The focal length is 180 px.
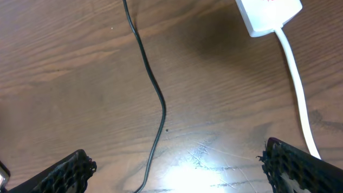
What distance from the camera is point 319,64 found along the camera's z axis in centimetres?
22.7

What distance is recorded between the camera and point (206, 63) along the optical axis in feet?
0.859

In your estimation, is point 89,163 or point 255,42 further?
point 255,42

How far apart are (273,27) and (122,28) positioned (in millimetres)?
227

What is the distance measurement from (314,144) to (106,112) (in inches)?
12.03

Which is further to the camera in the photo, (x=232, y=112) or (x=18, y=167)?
(x=18, y=167)

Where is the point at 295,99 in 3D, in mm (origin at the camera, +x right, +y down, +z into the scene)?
(165, 4, 233)

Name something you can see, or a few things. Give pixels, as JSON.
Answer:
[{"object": "black cable", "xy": [156, 88]}]

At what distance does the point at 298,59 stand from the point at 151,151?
0.807ft

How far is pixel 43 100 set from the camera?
1.097ft

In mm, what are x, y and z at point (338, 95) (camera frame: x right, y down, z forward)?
(210, -2, 221)

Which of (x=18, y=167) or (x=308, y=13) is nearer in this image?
(x=308, y=13)

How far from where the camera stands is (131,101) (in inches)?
11.41

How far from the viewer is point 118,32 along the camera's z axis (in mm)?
299

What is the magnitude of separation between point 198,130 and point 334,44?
0.209m

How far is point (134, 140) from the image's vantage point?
287 mm

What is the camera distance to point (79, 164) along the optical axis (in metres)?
0.087

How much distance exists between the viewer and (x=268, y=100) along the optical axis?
0.789ft
